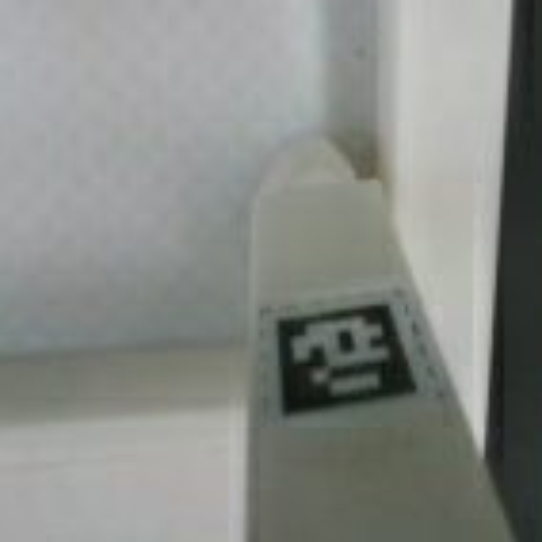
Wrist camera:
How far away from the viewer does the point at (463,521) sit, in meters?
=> 0.074 meters
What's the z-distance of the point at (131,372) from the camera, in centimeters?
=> 17.8 centimeters
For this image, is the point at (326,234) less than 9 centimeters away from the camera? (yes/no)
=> no
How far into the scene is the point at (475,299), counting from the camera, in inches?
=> 6.2 inches
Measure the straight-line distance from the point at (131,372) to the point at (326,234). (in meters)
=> 0.074 meters
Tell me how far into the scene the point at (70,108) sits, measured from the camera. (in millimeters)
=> 170 millimeters
